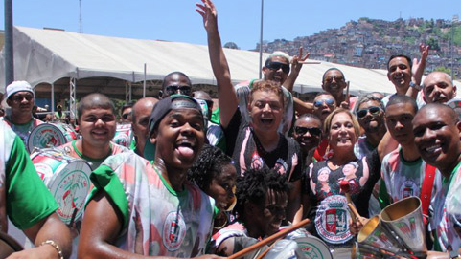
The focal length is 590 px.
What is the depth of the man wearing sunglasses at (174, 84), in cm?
587.9
